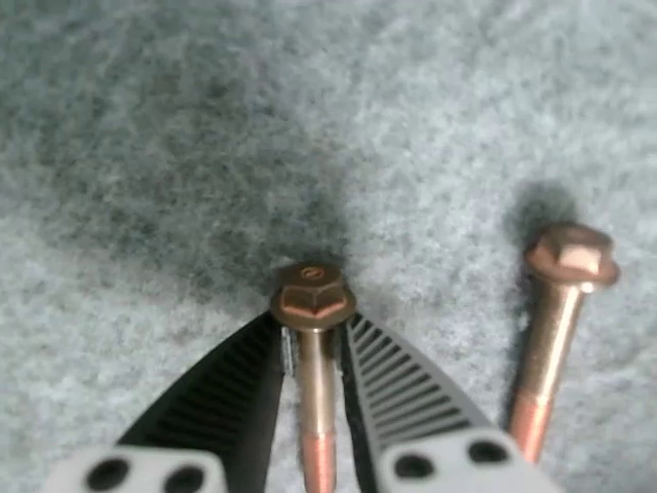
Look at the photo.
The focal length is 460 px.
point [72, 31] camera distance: 10.1 cm.
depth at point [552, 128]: 11.1 cm.
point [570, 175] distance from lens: 11.5 cm.
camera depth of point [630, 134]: 11.2 cm.
